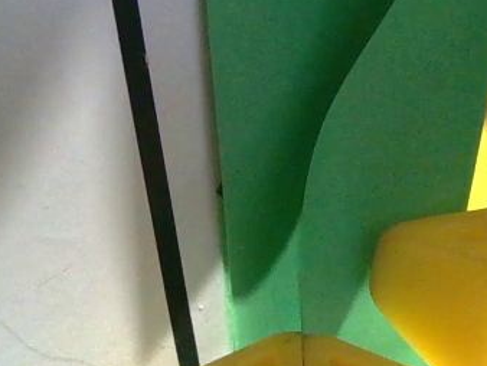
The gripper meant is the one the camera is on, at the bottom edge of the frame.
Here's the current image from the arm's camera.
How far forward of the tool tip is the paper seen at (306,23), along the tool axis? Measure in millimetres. 29 millimetres
